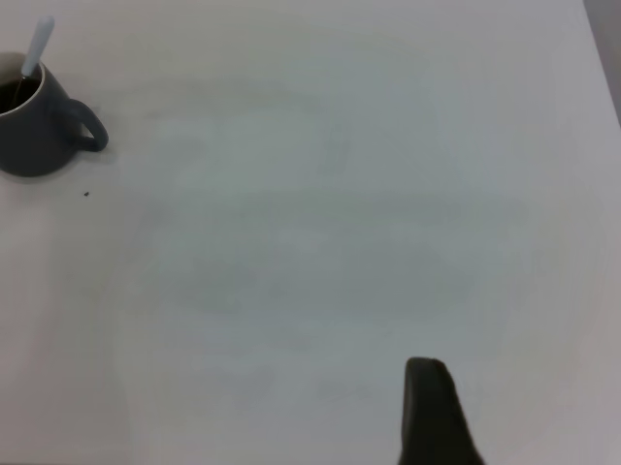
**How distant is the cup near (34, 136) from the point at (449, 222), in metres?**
0.379

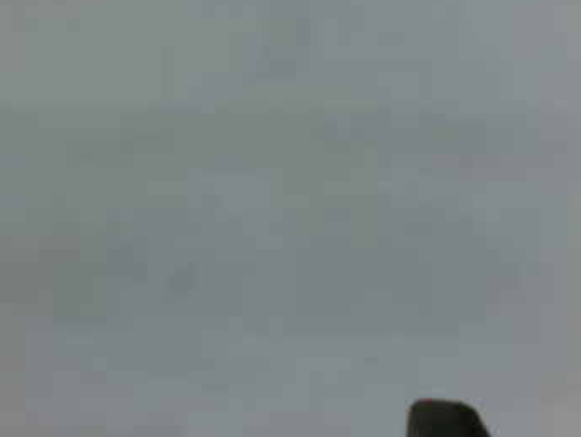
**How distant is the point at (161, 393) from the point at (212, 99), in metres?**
0.168

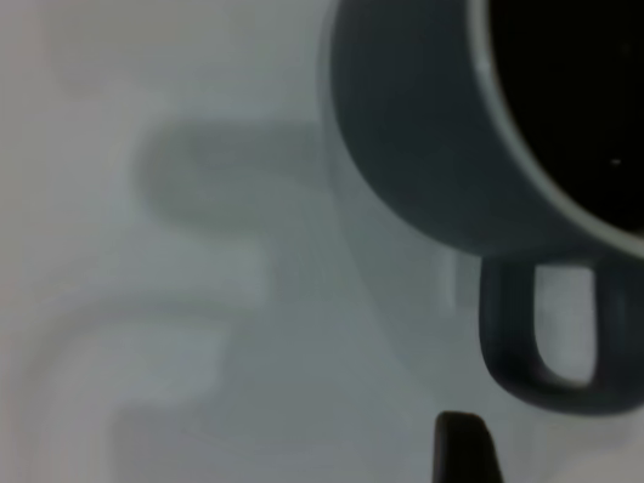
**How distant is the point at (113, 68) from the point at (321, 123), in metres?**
0.059

